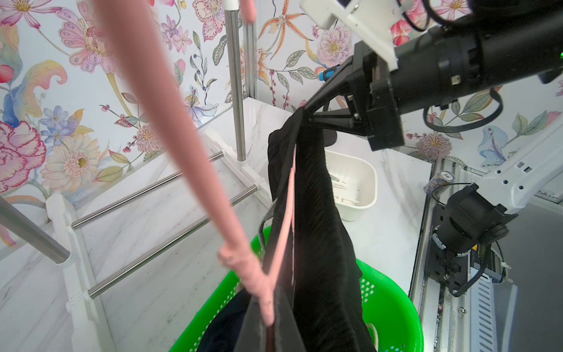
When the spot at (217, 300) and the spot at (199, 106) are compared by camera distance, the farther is the spot at (199, 106).
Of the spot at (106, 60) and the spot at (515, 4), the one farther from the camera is the spot at (106, 60).
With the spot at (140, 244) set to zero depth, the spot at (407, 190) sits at seventeen centimetres.
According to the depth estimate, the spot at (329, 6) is seventeen centimetres from the camera.
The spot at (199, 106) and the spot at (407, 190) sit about seventy-one centimetres from each other.
